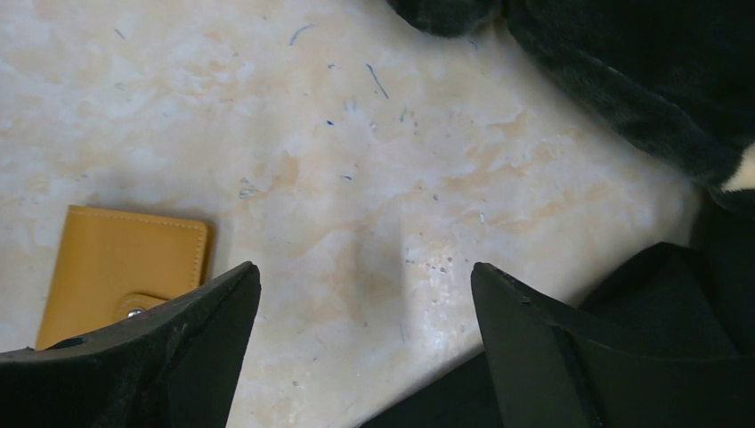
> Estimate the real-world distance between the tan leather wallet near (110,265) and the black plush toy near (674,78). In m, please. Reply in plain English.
The actual distance between the tan leather wallet near (110,265) and the black plush toy near (674,78) is close to 0.288 metres.
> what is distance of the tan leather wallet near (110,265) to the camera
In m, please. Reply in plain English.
The tan leather wallet near (110,265) sits 0.196 metres from the camera.
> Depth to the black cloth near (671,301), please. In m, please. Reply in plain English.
From the lens, the black cloth near (671,301) is about 0.194 metres away.
